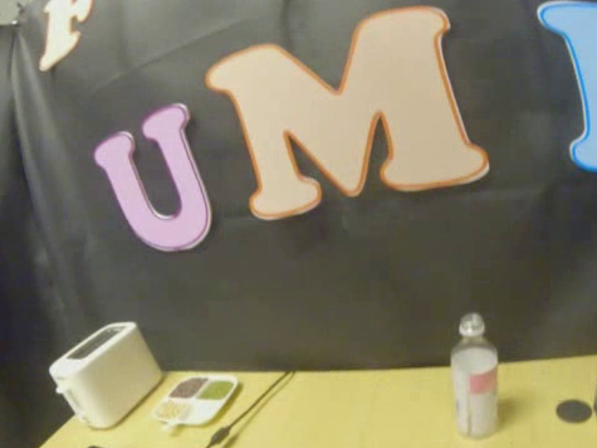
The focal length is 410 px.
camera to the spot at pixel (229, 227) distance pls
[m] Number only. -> 0.693
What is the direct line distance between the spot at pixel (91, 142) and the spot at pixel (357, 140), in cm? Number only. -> 50.8
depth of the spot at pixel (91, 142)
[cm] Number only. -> 71.2
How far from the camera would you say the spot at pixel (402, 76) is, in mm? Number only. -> 529
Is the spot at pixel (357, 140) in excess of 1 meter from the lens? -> No
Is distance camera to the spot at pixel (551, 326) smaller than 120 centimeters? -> Yes
